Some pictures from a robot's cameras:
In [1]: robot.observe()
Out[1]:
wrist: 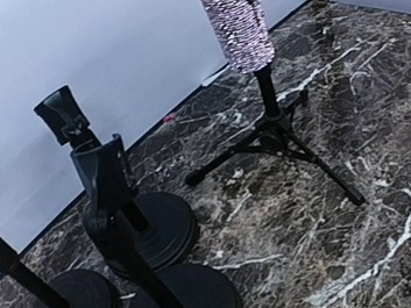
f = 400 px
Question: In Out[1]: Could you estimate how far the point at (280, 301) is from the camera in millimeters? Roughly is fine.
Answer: 333

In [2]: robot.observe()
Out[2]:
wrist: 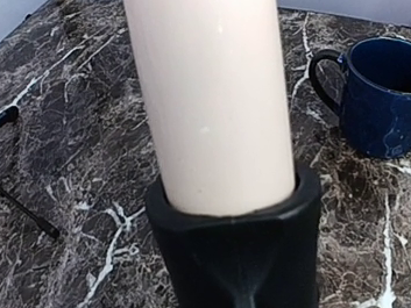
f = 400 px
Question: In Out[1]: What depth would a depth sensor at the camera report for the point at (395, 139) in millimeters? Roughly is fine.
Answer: 422

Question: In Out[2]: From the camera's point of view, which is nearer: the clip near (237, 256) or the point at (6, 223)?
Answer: clip near (237, 256)

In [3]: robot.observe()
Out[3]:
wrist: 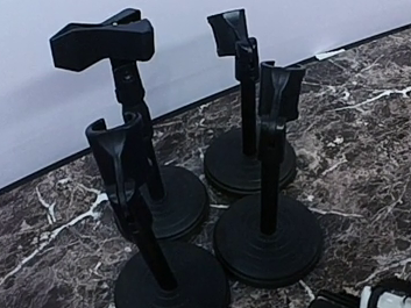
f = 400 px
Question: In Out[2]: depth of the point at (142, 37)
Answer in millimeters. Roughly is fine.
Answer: 74

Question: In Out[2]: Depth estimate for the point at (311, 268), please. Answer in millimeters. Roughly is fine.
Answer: 86

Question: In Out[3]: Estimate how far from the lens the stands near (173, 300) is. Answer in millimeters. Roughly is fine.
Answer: 346

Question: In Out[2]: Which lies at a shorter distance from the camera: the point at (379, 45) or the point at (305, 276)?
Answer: point at (305, 276)

